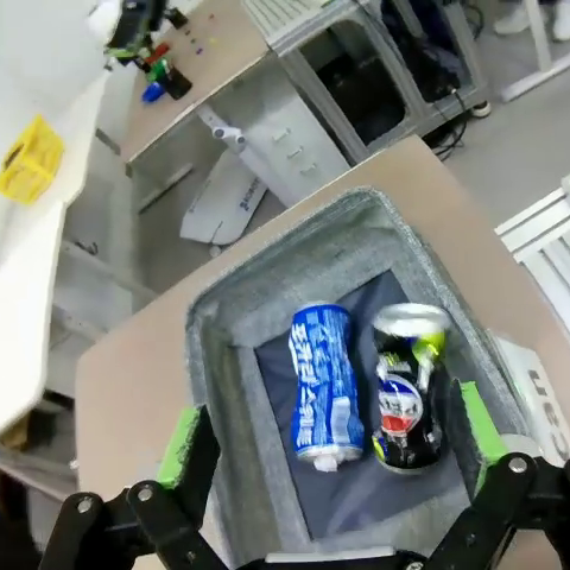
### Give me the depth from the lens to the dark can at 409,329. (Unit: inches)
11.3 in

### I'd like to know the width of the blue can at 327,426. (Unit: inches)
1.9 in

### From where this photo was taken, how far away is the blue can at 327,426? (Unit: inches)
12.4 in

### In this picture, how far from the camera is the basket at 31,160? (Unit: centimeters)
127.4 cm

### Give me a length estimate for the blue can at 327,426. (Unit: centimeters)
14.0 cm

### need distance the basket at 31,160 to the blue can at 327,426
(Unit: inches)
59.1 in

